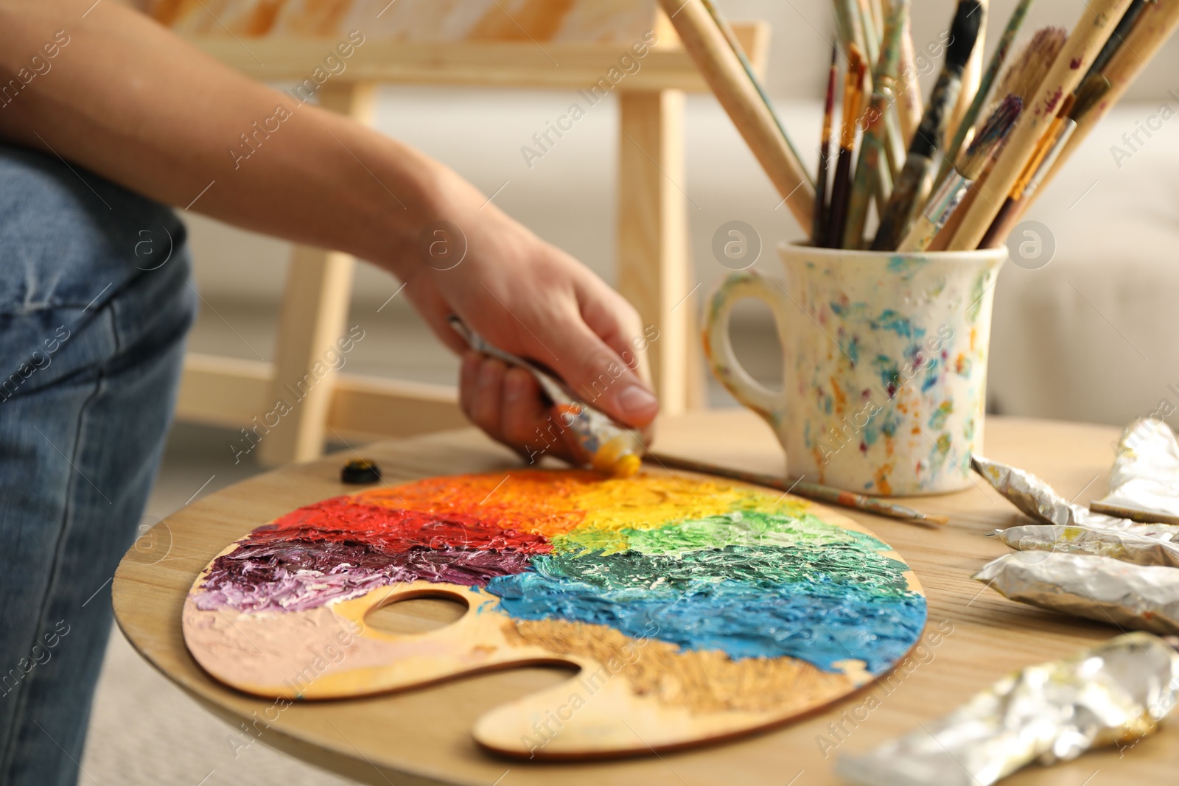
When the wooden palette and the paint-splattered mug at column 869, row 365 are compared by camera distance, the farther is the paint-splattered mug.
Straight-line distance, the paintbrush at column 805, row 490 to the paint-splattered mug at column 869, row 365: 2.4 inches.
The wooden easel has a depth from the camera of 49.0 inches.
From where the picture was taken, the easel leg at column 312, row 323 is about 49.3 inches away.
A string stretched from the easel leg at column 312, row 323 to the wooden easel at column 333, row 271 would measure 1.8 inches.
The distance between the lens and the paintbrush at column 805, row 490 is 25.8 inches.
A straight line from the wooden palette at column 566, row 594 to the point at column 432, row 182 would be 9.6 inches long.
